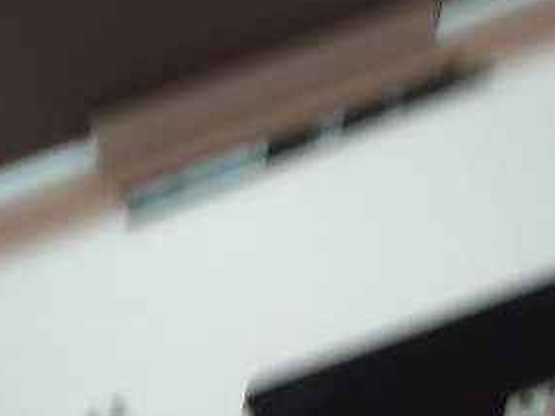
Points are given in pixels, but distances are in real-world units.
How far off is the spot at (8, 16) from the spot at (36, 264)?
=> 0.221m
Tell me if the spot at (270, 108) is nearer to the camera than 0.37m. Return a boolean.
=> false
Estimate the true distance between the spot at (366, 247) and the spot at (139, 305).
=> 0.176m
What's the range from the camera to the spot at (501, 16)?
=> 0.990m
Report the depth value at the spot at (8, 16).
=> 0.768m
